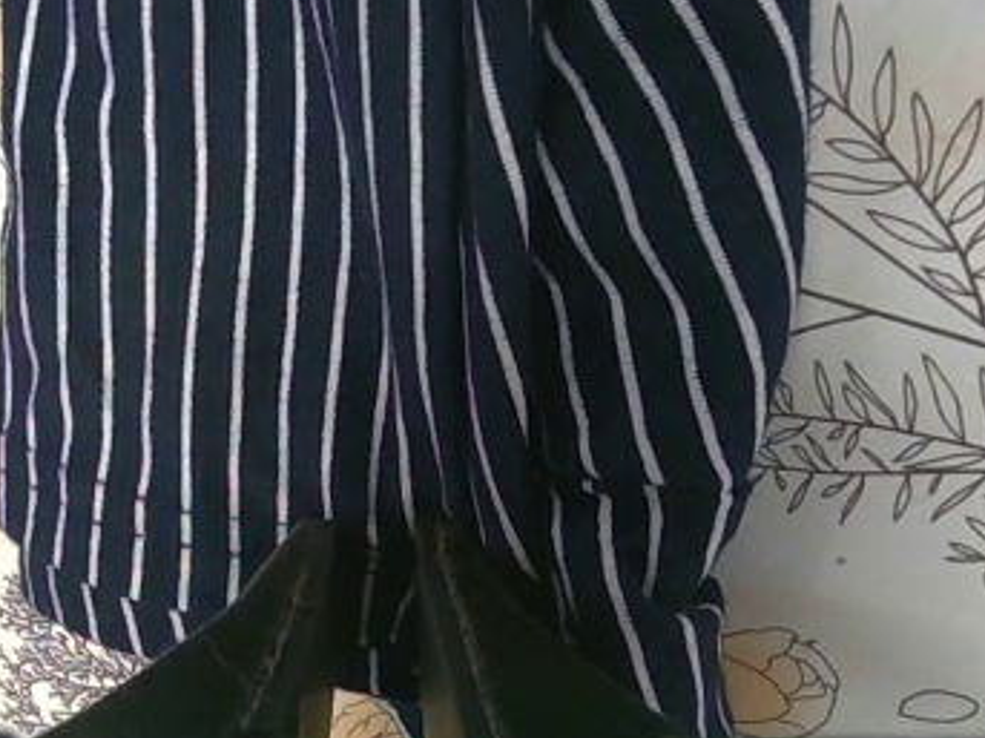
To be level with the striped cloth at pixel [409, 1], the gripper must still advance 25 mm.
The lateral shift required before the jaws line up with the striped cloth is 3 mm to the right.
